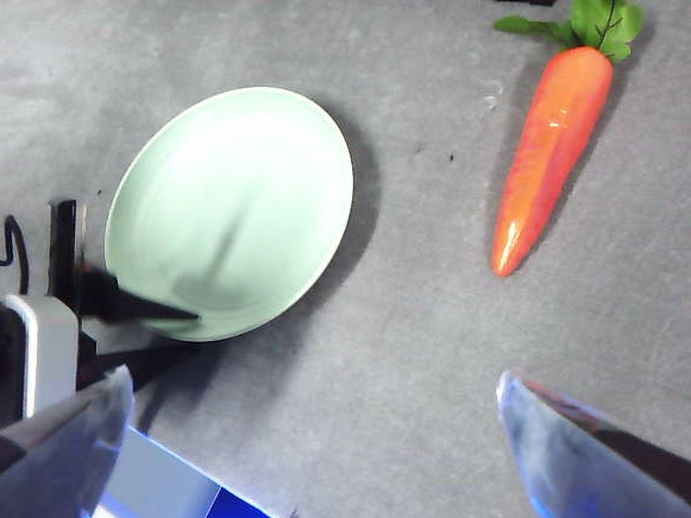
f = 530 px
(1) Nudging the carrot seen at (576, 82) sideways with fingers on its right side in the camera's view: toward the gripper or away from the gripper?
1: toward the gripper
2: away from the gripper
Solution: 1
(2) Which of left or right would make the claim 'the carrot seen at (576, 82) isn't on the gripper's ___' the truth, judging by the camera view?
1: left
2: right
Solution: 1
